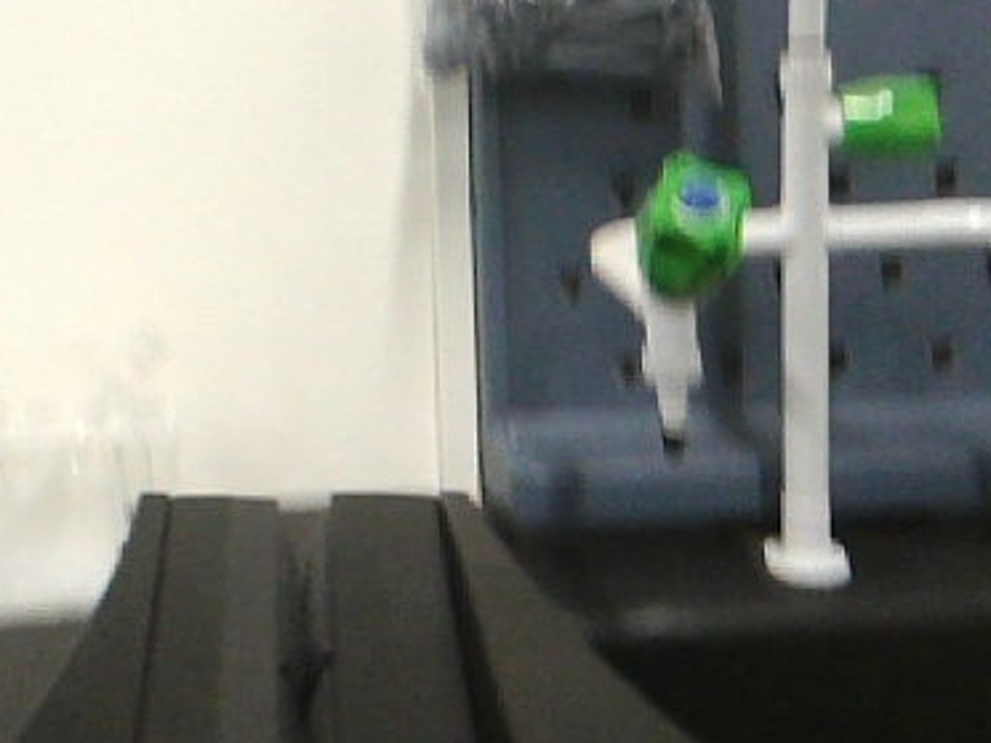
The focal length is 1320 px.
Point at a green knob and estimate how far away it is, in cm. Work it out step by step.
Pixel: (691, 217)
Opposite edges: (679, 296), (701, 162)
Size in pixels = sqrt((701 - 679)**2 + (296 - 162)**2) = 136 px
True size ~ 5.4 cm
Distance from the camera = focal length * true size / size in pixels = 1320 * 5.4 / 136 = 52.4 cm
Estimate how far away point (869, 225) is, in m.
0.700
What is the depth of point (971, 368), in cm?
85.4
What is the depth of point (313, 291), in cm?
87.1
